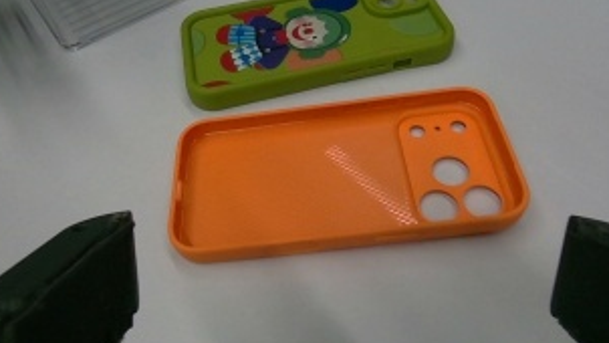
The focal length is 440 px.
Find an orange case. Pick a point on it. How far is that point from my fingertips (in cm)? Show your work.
Where the fingertips would meet: at (335, 219), depth ~ 11.2 cm
Orange case: at (390, 168), depth ~ 20.8 cm
Ahead = object depth - fingertip depth = 20.8 - 11.2 = 9.6 cm
Right of the fingertips ~ 3.4 cm
Down from the fingertips ~ -1.8 cm
Total distance = sqrt(ahead**2 + right**2 + down**2) = sqrt(9.6**2 + 3.4**2 + (-1.8)**2) = 10.3 cm
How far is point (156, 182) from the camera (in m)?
0.217
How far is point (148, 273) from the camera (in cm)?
19.1
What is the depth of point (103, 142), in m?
0.235
